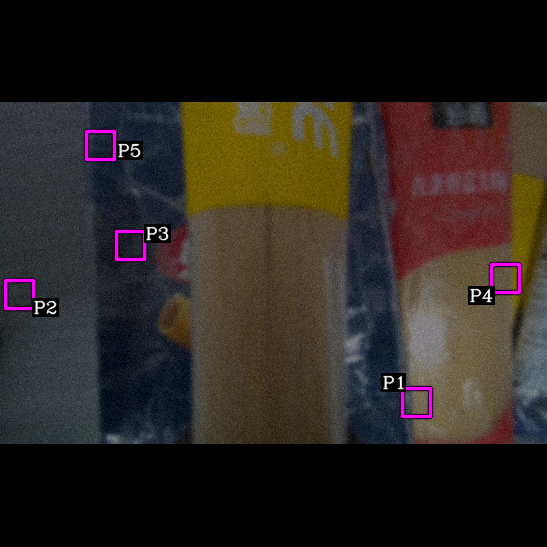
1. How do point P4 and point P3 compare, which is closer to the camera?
point P3
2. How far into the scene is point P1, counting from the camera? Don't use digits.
six inches
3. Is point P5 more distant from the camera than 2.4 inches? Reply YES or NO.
YES
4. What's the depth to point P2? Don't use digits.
eight inches
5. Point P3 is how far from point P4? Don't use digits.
eight inches
